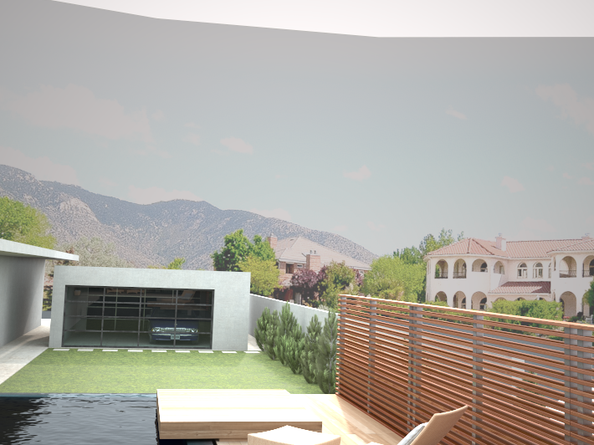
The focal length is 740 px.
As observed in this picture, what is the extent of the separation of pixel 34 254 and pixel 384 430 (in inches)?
541

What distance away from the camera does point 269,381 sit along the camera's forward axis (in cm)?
1885

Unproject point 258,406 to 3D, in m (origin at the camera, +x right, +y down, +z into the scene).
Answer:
(-0.54, 2.53, 10.25)

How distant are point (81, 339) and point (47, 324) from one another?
10.6 meters

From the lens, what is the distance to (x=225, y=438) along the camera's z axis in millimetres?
9123

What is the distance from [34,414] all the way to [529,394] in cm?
688

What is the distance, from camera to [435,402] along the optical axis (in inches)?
344

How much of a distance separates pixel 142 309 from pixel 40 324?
34.4 ft

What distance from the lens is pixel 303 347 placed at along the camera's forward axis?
20.6 m

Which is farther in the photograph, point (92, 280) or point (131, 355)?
point (92, 280)

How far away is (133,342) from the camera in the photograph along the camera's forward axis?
2586 centimetres

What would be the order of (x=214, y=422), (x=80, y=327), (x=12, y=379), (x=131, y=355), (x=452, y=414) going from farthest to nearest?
(x=80, y=327) → (x=131, y=355) → (x=12, y=379) → (x=214, y=422) → (x=452, y=414)

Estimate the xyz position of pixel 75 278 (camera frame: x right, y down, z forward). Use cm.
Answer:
(-762, 192, 2546)

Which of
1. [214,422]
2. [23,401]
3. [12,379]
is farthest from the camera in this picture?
[12,379]

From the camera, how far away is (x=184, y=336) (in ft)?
86.0

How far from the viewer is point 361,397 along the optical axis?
1157 cm

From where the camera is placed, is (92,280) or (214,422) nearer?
(214,422)

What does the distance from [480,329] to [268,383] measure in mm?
11395

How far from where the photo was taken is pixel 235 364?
22.2 meters

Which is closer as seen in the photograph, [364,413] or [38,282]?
[364,413]

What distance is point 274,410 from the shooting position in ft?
32.7

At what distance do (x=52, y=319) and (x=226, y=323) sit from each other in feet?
19.5

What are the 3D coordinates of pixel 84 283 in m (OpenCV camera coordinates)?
(-7.32, 2.09, 25.51)
